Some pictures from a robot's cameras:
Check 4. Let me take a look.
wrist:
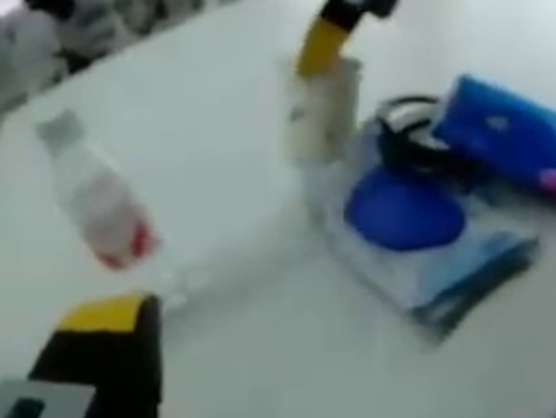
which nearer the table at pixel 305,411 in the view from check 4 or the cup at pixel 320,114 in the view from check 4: The table
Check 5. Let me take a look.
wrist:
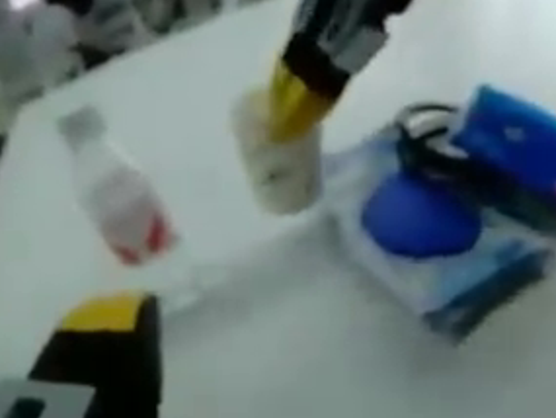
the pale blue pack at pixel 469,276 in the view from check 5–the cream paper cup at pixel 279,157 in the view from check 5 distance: 157 millimeters
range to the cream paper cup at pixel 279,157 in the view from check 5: 286 millimeters
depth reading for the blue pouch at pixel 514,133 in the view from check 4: 293 millimeters
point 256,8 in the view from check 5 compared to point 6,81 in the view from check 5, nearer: Point 256,8 in the view from check 5
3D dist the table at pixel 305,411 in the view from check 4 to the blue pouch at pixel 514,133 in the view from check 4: 262 millimeters
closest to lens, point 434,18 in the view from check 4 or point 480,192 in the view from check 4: Point 480,192 in the view from check 4
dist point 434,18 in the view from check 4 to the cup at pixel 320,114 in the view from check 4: 499 millimeters
